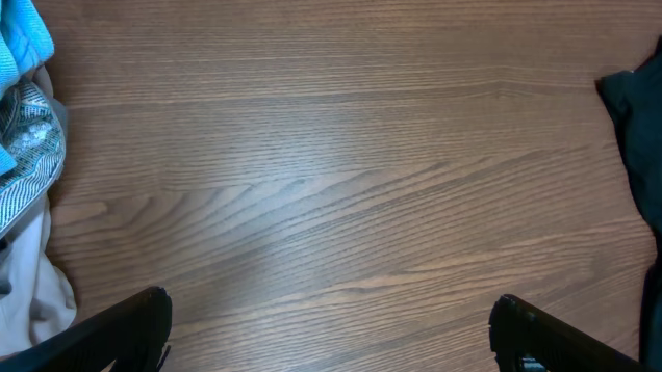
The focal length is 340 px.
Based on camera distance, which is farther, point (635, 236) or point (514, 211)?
point (635, 236)

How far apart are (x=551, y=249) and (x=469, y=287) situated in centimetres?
14.6

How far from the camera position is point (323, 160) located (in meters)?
0.375

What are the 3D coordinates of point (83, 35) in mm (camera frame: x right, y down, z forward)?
(-231, -141, 315)

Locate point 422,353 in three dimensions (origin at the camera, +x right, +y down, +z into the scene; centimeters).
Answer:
(10.6, 19.5, 38.9)

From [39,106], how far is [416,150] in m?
0.355

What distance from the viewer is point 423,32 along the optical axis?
435mm

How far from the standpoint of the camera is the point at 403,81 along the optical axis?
0.418 m

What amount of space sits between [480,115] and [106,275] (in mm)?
462

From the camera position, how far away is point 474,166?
43.8cm

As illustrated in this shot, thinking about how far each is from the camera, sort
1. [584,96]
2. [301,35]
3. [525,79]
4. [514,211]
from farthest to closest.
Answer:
1. [584,96]
2. [525,79]
3. [514,211]
4. [301,35]

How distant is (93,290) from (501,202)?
467mm

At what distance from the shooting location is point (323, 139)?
1.239ft

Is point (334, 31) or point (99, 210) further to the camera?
point (334, 31)

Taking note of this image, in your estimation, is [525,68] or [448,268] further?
[525,68]

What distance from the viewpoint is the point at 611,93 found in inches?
20.25

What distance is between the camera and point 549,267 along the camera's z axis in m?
0.461

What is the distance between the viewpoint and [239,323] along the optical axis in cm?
33.2

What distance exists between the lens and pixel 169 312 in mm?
98

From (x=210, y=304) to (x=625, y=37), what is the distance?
2.456 ft

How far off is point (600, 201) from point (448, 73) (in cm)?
31.4

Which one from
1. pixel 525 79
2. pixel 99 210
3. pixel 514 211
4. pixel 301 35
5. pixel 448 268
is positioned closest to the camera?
pixel 99 210

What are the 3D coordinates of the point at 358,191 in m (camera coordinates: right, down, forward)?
(0.031, 0.006, 0.384)
